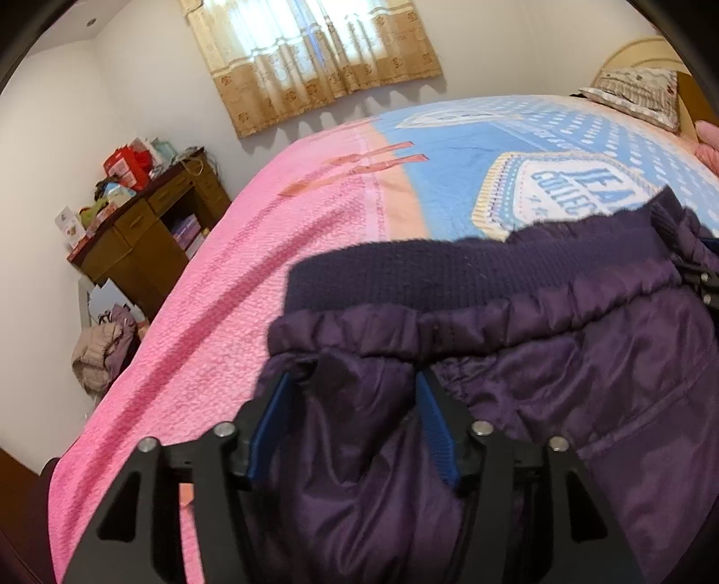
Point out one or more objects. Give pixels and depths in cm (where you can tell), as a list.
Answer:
- cluttered wooden desk [148,224]: 107.7 cm
- pillow [638,94]
- dark purple padded jacket [562,382]: 9.9 cm
- bed cover [270,269]: 26.3 cm

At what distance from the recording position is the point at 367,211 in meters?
0.29

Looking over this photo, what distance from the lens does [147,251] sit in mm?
1069

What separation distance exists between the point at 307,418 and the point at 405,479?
0.156 ft

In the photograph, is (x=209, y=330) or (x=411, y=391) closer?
(x=411, y=391)

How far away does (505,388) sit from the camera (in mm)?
109

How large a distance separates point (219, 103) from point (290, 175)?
158.9 cm

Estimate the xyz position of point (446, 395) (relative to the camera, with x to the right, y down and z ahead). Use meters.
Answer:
(0.034, 0.031, 0.091)

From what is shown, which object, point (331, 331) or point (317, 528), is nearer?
point (317, 528)

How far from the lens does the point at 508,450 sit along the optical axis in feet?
0.20

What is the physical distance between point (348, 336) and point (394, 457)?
0.06 metres

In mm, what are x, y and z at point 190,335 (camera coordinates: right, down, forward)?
(-150, 25, 226)

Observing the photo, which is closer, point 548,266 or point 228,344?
point 548,266

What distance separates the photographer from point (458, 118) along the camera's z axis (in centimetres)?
52.8

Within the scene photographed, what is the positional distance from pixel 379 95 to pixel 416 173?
1586 mm

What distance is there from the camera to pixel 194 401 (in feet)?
0.61

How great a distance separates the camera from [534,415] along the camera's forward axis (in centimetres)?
9.5

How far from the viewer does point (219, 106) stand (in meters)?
1.36
